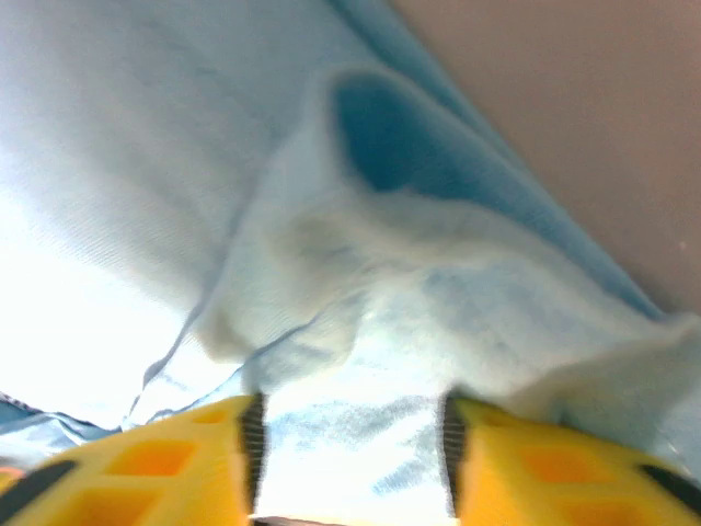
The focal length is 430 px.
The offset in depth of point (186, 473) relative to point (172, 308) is -1.6 in.
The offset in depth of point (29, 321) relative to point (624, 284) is 2.7 in.
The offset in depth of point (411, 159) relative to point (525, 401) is -0.8 in.
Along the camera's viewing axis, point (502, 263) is 2.5 in out.
